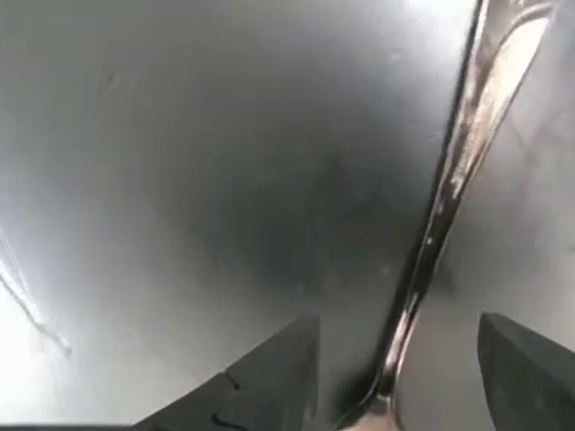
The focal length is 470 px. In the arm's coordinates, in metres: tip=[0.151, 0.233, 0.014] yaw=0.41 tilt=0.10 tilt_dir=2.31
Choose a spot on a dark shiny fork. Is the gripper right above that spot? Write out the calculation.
Dark shiny fork: pixel (443, 209)
Spot straight below the gripper: (397, 309)
Gap right in the picture ≈ 0.011 m
Gap up in the picture ≈ 0.027 m
Picture right, in the arm's axes = (cos(yaw), sin(yaw)) = (cos(0.41), sin(0.41)) = (0.917, 0.399)
Picture up, in the arm's axes = (-sin(yaw), cos(yaw)) = (-0.399, 0.917)
Move = gap right * picture right + gap up * picture up = 0.011 * (0.917, 0.399) + 0.027 * (-0.399, 0.917) = (-0.001, 0.029) m
Target = tip + move = (0.151, 0.233) + (-0.001, 0.029) = (0.150, 0.262) m
Distance to move = sqrt((-0.001)^2 + 0.029^2) = 0.029 m
Lined up (within 0.02 m)? 0.029 >= 0.02, so no
